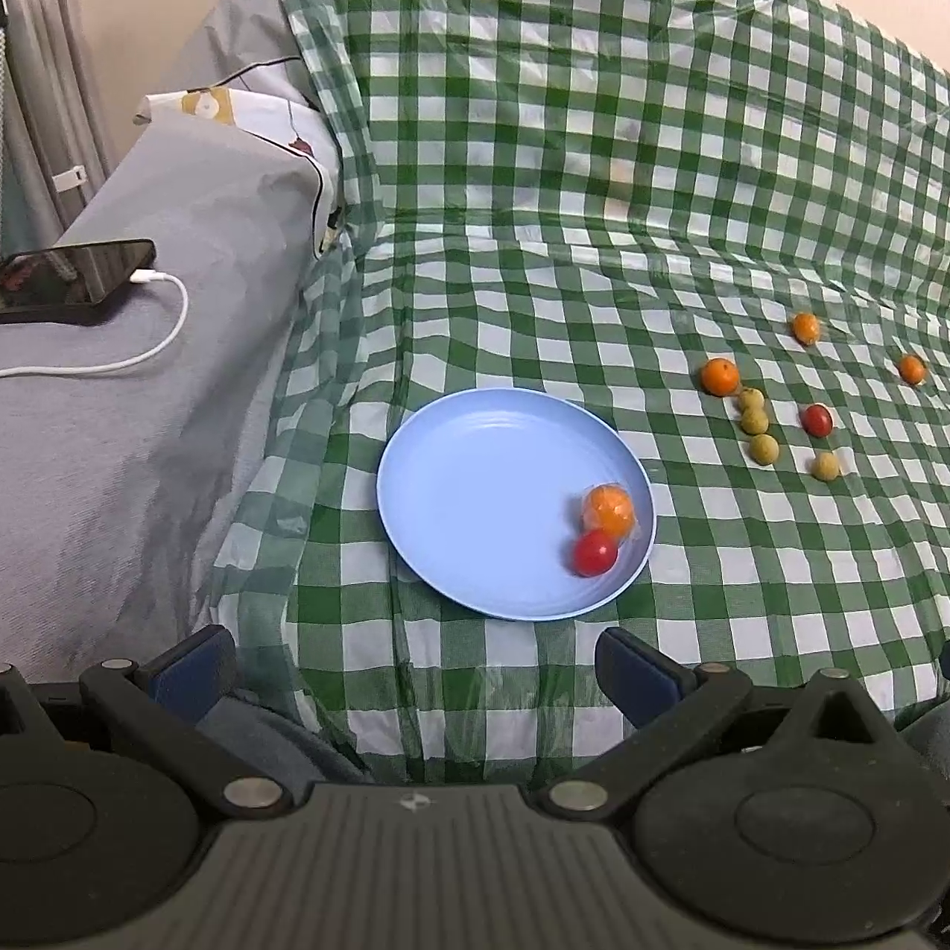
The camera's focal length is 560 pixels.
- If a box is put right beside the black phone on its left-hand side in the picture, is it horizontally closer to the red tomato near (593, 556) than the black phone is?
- no
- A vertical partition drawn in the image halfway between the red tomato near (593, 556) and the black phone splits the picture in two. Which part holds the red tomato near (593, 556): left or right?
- right
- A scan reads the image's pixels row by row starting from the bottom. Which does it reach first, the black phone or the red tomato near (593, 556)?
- the red tomato
